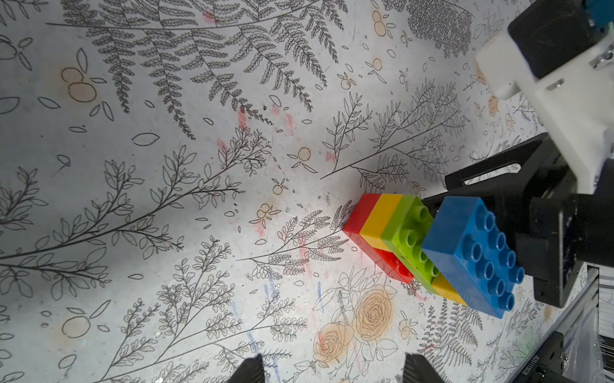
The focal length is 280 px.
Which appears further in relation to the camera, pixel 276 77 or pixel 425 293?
pixel 425 293

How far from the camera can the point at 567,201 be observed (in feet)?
0.418

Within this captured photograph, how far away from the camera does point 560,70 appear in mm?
124

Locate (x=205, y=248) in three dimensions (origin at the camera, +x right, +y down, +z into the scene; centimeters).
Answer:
(-5.2, 2.9, 15.2)

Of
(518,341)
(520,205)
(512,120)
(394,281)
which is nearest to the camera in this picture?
(520,205)

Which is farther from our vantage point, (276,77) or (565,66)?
(276,77)

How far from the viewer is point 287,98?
0.570 ft

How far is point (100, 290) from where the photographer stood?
0.429ft

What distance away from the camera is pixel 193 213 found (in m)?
0.149

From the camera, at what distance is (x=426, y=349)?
0.243m

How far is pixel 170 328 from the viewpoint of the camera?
0.473 ft

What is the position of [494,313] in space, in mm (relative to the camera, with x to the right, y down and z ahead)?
(102, 62, 141)

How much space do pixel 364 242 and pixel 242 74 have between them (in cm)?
11.9

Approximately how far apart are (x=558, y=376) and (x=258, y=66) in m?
0.491

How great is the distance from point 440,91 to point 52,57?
0.252 meters

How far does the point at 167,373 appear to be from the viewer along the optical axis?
0.143 meters

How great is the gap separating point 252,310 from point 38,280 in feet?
0.306

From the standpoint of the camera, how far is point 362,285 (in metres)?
0.204

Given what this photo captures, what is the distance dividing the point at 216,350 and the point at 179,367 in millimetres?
19

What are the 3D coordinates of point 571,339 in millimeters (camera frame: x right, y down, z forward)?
(448, 235, 426)

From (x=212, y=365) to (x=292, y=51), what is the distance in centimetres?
17.4

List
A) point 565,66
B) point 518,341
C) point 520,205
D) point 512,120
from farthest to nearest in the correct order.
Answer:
1. point 518,341
2. point 512,120
3. point 520,205
4. point 565,66

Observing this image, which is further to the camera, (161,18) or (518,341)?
(518,341)
